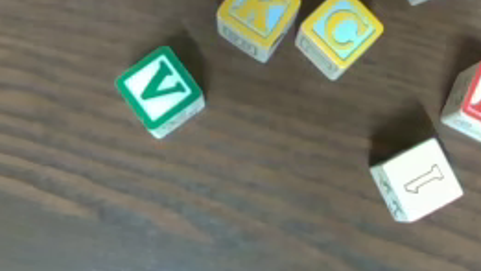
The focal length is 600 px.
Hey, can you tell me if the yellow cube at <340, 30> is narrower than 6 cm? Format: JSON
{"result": true}
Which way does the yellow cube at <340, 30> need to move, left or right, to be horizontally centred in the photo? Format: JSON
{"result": "left"}
